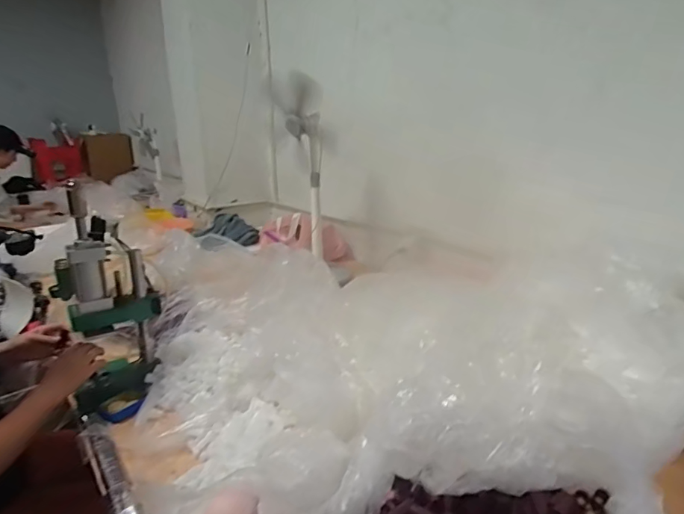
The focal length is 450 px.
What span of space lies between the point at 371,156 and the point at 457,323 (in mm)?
1224

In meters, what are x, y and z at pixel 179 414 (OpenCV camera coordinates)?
(-0.365, 0.353, 1.012)

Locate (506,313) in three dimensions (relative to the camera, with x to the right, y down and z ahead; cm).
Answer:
(33.5, 11.5, 91.6)

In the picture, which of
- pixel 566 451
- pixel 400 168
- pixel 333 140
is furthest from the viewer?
pixel 400 168

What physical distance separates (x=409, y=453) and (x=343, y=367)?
0.357 metres

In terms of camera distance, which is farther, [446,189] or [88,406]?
[446,189]

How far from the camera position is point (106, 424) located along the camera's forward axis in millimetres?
969

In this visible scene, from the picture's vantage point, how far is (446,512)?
0.676 meters

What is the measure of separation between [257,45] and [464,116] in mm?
1267

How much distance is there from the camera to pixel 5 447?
86.9 centimetres

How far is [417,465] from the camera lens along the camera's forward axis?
61.0cm

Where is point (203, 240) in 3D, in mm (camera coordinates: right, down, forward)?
(-520, -63, 1690)

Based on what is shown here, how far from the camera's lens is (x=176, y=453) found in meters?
0.890

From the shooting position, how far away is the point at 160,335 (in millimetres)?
1286

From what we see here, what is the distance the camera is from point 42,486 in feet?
3.152

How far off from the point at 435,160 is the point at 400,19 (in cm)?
60.8

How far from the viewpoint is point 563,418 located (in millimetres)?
592

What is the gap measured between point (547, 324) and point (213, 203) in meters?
1.958

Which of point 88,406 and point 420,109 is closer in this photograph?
point 88,406

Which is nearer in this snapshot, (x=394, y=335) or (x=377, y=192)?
(x=394, y=335)

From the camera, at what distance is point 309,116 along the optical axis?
5.463 feet

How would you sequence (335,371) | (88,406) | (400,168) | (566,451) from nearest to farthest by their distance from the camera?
(566,451) < (335,371) < (88,406) < (400,168)

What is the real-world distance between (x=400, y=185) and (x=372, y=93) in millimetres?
420
